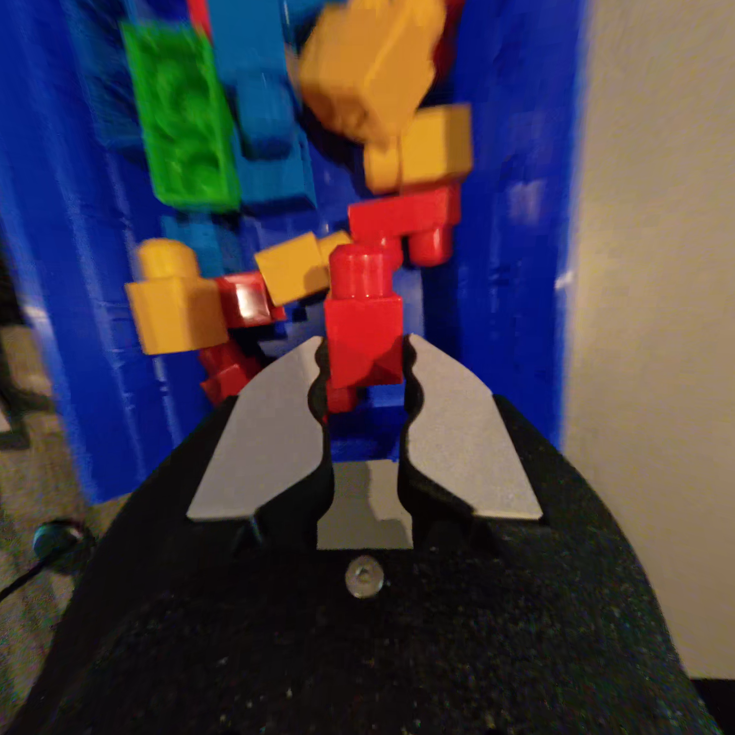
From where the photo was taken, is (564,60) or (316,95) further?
(316,95)

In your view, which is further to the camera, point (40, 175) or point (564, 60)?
point (40, 175)

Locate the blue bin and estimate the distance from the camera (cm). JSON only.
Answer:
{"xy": [501, 278], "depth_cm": 15.6}

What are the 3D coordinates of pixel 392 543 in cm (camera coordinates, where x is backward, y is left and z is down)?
(-25.8, -2.1, 14.7)

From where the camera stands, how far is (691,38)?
0.180 m

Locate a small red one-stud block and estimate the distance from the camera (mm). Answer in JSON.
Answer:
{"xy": [364, 318], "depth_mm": 125}

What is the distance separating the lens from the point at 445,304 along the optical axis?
0.214 metres

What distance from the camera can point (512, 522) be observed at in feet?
0.204

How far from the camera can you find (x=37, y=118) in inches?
5.04

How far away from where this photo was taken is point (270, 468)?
7.2 centimetres

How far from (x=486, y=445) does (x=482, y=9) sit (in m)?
0.200

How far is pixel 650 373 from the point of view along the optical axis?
0.222 m

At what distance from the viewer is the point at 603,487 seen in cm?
24.0

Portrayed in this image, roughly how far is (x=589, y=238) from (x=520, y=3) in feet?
0.445

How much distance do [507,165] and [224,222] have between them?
0.165 m

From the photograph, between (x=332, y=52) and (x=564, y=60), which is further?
(x=332, y=52)

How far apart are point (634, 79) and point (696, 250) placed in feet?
0.372

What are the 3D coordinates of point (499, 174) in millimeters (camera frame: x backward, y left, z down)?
(-147, -63, -92)

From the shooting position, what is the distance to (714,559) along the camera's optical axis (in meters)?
0.247
